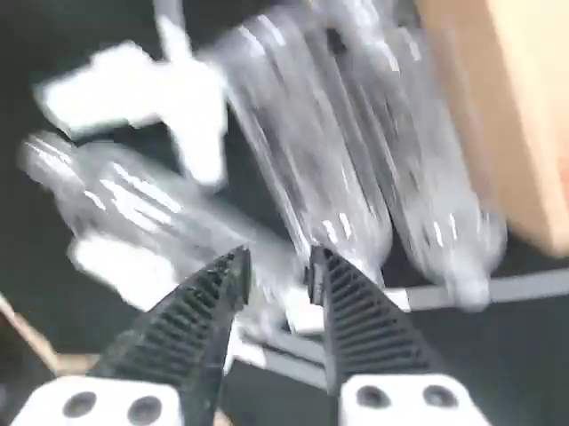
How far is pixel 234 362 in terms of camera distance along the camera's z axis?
209 millimetres

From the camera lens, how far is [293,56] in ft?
0.552

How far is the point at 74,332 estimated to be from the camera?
20.1 cm

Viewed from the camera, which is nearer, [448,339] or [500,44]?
[500,44]

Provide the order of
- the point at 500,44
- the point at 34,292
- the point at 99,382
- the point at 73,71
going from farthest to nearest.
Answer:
1. the point at 34,292
2. the point at 73,71
3. the point at 500,44
4. the point at 99,382

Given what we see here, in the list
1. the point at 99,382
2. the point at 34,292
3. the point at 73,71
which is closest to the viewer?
the point at 99,382

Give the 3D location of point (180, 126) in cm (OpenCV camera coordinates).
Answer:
(-4.2, -3.4, 17.2)

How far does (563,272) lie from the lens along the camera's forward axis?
8.21 inches

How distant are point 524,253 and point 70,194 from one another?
22.0cm

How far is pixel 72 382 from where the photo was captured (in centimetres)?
7.6

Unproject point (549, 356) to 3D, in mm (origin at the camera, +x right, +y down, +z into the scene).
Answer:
(150, 83, 224)

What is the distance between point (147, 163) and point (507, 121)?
142 mm

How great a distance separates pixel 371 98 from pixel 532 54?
71mm

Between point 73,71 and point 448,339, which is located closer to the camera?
point 73,71

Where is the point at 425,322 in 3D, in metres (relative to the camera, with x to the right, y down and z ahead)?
(0.076, 0.060, 0.212)

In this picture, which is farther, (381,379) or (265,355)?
(265,355)

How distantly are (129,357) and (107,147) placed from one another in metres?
0.115

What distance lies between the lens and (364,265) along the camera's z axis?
195 mm

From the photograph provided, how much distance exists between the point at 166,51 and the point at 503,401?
0.255 m

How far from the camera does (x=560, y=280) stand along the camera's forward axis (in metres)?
0.210

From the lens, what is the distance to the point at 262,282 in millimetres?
197

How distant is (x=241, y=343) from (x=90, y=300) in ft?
0.252

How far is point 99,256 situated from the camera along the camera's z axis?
0.190 m
